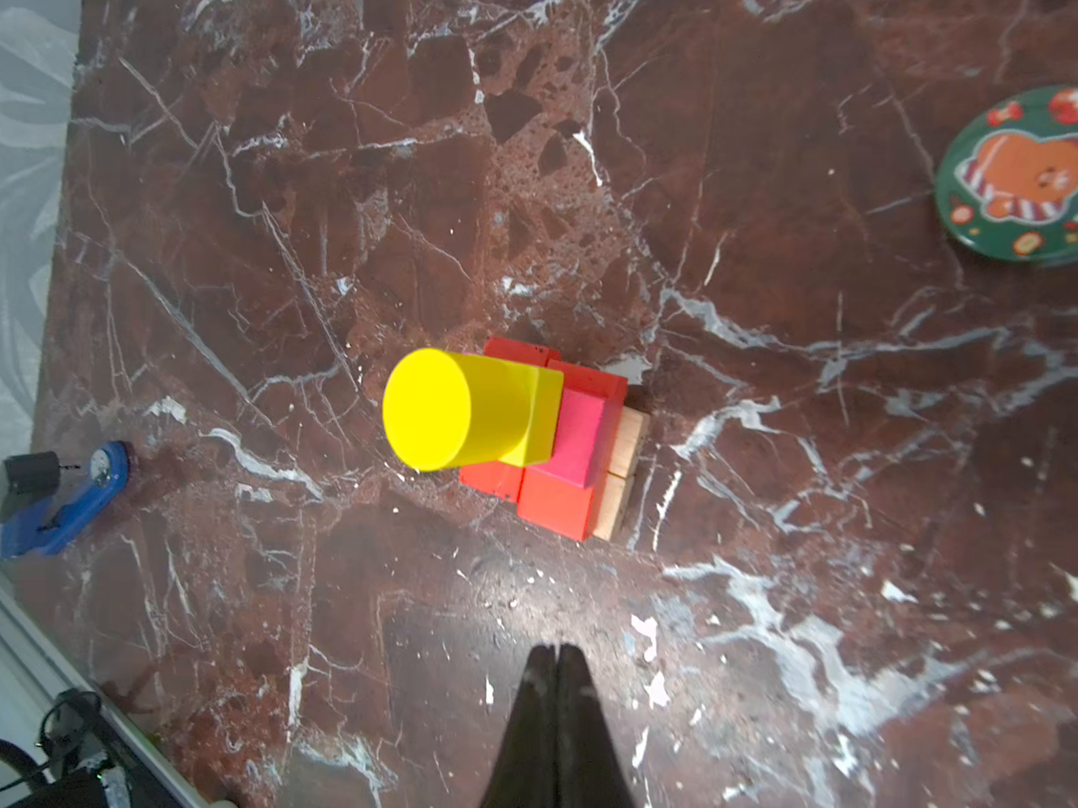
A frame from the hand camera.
Operator: Estimate the camera's range to the round green badge.
[A] 283 mm [B] 409 mm [C] 135 mm [D] 196 mm
Robot: [C] 135 mm
Operator: What is the real-world size of the yellow cylinder at its longest?
[A] 13 mm [B] 24 mm [C] 47 mm
Robot: [C] 47 mm
